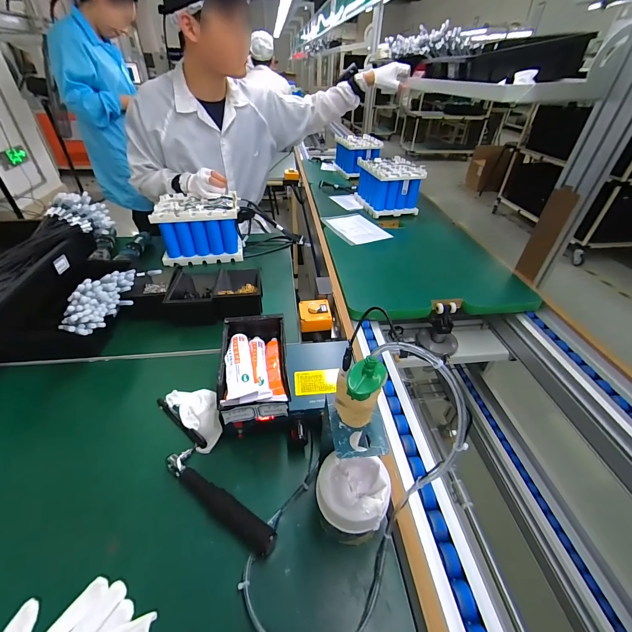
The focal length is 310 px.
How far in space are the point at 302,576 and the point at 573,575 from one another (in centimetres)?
60.7

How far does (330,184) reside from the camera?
135.7cm

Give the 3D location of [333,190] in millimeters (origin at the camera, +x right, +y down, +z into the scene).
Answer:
(75, -550, 1363)

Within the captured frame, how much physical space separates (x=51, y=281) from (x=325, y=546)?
735mm

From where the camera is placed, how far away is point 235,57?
0.84 m

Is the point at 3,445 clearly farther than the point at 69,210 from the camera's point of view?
No

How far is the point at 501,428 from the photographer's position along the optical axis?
0.86 metres

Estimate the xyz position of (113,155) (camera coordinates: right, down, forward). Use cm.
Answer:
(-105.1, -83.4, 161.2)

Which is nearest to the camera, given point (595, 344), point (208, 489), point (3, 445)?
point (208, 489)

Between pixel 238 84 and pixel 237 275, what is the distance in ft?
2.06

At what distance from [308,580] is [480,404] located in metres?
0.74

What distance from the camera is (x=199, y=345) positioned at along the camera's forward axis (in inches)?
28.85

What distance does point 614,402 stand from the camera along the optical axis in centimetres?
52.6

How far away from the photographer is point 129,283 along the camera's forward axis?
0.67 metres

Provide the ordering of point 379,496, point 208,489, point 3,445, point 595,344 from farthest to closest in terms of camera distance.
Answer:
point 595,344, point 3,445, point 208,489, point 379,496

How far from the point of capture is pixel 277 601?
13.99 inches

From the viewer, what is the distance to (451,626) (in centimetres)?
33.4

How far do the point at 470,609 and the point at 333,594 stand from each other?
151 mm

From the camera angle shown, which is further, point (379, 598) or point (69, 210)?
point (69, 210)

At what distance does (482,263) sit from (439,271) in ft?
0.61

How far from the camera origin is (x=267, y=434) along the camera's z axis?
523 mm

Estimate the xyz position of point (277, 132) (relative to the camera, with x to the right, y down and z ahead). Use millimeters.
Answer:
(-136, -642, 1089)
